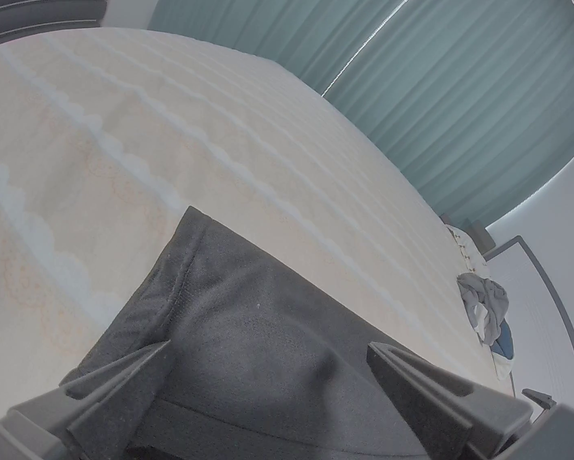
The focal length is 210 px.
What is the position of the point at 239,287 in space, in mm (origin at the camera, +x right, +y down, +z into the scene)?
(-27, 33, 114)

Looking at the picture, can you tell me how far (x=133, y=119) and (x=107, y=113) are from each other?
0.075ft

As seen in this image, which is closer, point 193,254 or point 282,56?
point 193,254

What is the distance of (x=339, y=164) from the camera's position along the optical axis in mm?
390

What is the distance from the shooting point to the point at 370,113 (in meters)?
1.290

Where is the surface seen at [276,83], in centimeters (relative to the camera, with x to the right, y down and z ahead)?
(-2.3, -44.9, 57.3)

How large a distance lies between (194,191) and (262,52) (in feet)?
5.376

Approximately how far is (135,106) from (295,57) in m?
1.496

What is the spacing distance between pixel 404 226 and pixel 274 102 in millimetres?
383

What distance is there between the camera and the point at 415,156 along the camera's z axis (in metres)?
1.356

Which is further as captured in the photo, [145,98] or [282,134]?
[282,134]

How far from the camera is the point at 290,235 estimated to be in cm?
17.6

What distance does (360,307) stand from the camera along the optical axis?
18.3 cm

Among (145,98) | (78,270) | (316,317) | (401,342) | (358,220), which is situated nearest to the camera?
(78,270)

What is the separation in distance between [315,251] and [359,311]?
69 millimetres

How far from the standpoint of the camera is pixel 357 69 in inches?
45.27

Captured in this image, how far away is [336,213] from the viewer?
256 millimetres

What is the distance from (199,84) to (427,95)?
1.498 meters

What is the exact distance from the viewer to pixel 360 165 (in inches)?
19.88

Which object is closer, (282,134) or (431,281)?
(282,134)

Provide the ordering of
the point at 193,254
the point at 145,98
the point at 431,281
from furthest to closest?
1. the point at 431,281
2. the point at 145,98
3. the point at 193,254

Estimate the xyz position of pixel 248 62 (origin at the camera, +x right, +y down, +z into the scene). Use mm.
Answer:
(-117, -574, 602)

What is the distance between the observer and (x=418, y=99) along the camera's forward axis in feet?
3.723
